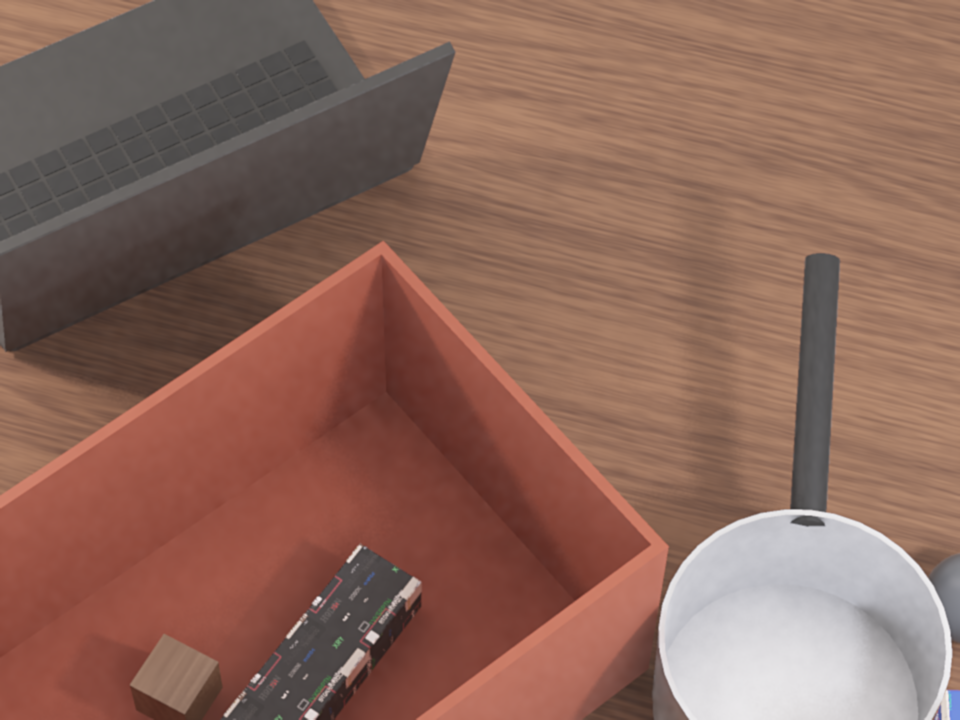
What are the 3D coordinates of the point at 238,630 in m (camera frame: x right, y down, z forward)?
(-0.149, 0.167, 1.684)

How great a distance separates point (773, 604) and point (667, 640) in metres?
0.081

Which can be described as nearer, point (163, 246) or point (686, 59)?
point (163, 246)

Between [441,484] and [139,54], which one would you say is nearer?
[441,484]

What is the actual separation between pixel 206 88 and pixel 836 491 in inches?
20.25

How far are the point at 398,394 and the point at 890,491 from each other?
32.1 cm

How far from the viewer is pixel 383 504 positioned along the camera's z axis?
1.729 m

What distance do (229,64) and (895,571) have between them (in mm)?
595

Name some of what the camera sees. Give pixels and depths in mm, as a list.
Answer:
- block (176, 682): 1625 mm

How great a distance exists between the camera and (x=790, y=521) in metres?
1.634

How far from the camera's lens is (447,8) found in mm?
1931

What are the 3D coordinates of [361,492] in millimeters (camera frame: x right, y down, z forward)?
(-75, 84, 1733)

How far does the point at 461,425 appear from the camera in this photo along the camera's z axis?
5.527 feet

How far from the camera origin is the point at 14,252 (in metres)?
1.605

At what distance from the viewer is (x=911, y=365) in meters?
1.789

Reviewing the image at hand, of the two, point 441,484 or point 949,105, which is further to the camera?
point 949,105

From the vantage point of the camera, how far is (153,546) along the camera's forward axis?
1705mm

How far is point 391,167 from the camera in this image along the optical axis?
1832 millimetres
